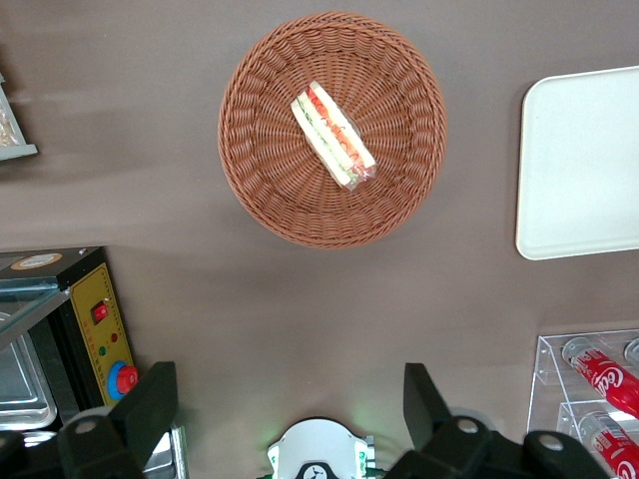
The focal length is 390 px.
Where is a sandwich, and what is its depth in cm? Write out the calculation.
Position in the image: (332, 136)
Edges: (314, 148), (351, 123)
Size in pixels = √((351 − 314)² + (148 − 123)²) = 45 px
True size ≈ 5.3 cm
Depth = focal length × true size ÷ size in pixels = 390 × 5.3 ÷ 45 = 45.9 cm
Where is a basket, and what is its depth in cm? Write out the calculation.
Position in the image: (255, 180)
Edges: (218, 130), (446, 130)
Size in pixels = 446 − 218 = 228 px
True size ≈ 29.1 cm
Depth = focal length × true size ÷ size in pixels = 390 × 29.1 ÷ 228 = 49.8 cm
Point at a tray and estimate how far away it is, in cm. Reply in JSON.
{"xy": [574, 215], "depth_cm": 58.6}
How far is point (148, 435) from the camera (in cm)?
12.4
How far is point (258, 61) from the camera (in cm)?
47.2
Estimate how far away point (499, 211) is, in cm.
58.4
